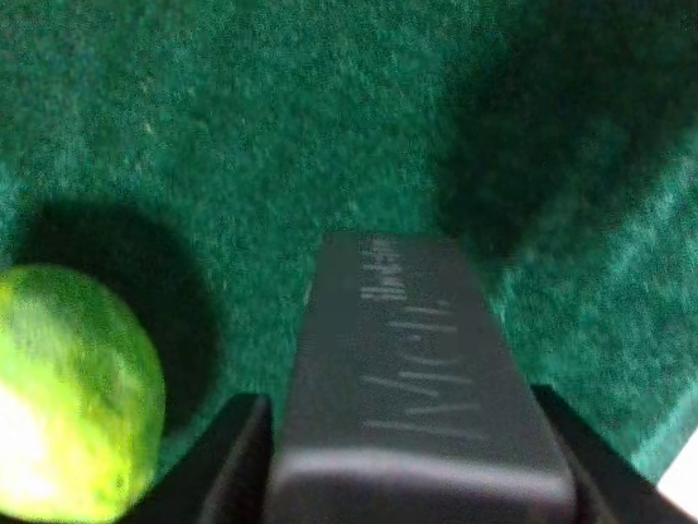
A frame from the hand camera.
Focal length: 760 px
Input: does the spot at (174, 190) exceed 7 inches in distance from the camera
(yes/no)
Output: Yes.
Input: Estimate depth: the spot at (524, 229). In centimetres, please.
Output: 21.8 centimetres.
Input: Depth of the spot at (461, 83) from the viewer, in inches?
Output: 8.3 inches.
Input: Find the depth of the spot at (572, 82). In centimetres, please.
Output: 20.4 centimetres.
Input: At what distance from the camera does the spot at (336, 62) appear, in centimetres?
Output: 21.4 centimetres.
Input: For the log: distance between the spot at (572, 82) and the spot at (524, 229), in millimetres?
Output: 42 millimetres.
